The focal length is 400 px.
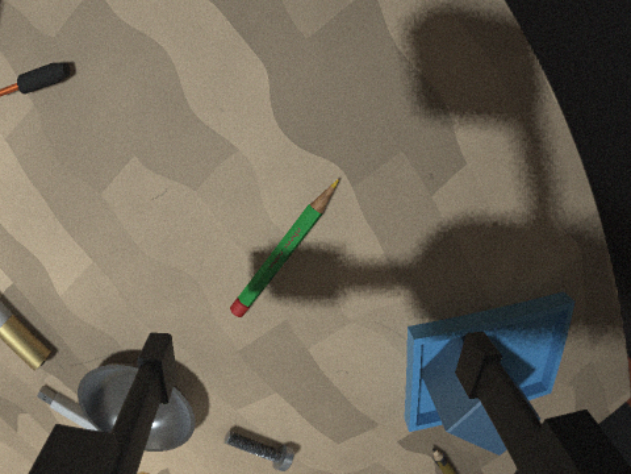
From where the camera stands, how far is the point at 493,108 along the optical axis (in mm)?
190

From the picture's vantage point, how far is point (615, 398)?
0.964ft

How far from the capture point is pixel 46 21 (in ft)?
0.497

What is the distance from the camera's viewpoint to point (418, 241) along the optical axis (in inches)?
8.40

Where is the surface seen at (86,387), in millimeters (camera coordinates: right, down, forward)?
(-142, 96, 213)

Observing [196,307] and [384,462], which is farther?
[384,462]

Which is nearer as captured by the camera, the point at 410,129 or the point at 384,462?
the point at 410,129

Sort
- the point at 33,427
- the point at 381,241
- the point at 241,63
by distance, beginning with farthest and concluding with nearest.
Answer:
the point at 33,427, the point at 381,241, the point at 241,63

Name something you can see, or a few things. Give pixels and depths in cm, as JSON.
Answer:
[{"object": "bolt", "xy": [262, 449], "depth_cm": 24.7}, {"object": "pencil", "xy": [281, 253], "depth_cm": 20.0}, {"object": "battery", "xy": [7, 327], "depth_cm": 19.4}, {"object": "tray", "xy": [515, 342], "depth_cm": 24.4}, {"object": "block", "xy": [456, 403], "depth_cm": 20.0}, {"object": "plug", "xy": [37, 79], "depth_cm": 15.2}]

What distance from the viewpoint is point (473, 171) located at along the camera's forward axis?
0.202m

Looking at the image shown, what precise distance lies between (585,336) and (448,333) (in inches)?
5.34

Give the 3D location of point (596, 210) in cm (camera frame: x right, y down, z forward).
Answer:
(18.1, -1.7, 21.8)

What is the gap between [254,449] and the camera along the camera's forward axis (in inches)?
9.62

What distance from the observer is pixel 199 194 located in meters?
0.193

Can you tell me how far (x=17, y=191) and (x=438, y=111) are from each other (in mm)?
229

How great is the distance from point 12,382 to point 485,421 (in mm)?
320

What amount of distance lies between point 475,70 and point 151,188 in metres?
0.174

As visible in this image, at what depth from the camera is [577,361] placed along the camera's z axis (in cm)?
26.5
